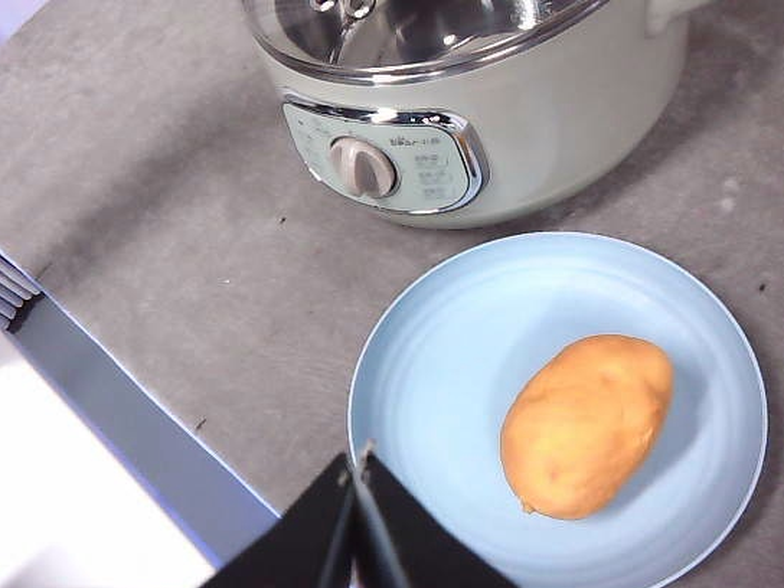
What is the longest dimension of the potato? about 9.3 cm
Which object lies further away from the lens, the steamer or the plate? the plate
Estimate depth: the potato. about 27.8 cm
